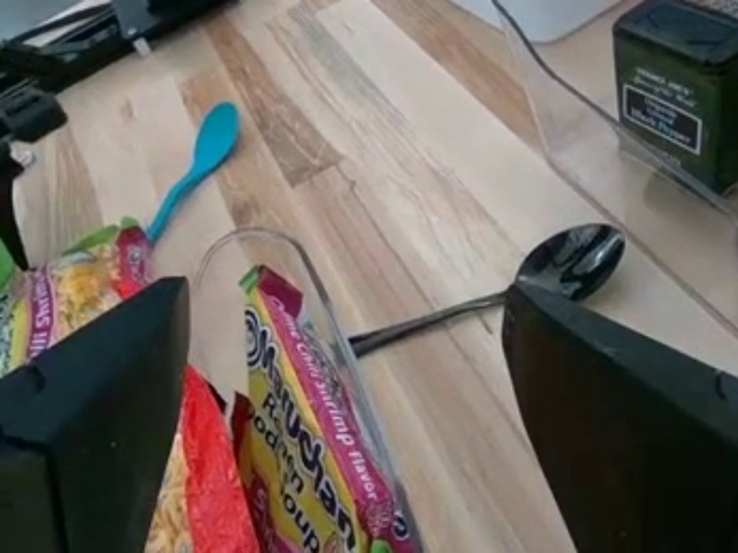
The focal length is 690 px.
[request] Which piece, left or right, would the smooth turquoise plastic spoon seen at (215, 139) land in if the picture were sliced top to bottom at a point between the smooth turquoise plastic spoon seen at (215, 139) and the packet seen at (330, 517)?
[reply] Left
[request] If the wrist rolled 180 degrees so the camera is upside down, would the packet seen at (330, 517) show up to the left or right of the smooth turquoise plastic spoon seen at (215, 139)?
[reply] Left
[request] If an ultrasonic sensor beside the lens pinged both, which echo would return first: the packet seen at (330, 517) or the smooth turquoise plastic spoon seen at (215, 139)?
[reply] The packet
[request] Sweeping a ruler's edge top-to-bottom across the picture, which object does it meet first, the packet seen at (330, 517) or the smooth turquoise plastic spoon seen at (215, 139)?
[reply] The smooth turquoise plastic spoon
